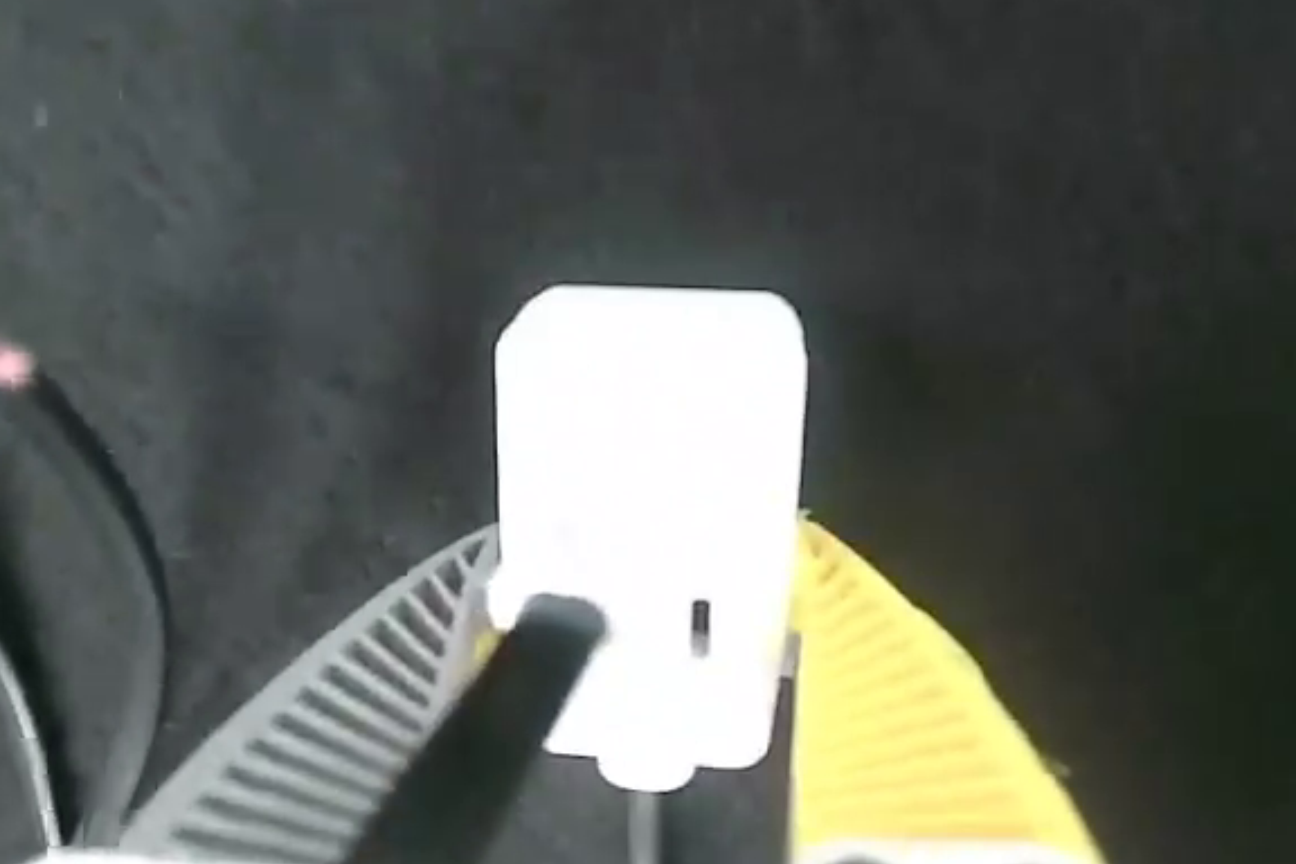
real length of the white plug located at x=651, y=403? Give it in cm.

5.4

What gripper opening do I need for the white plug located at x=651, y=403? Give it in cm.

3.2

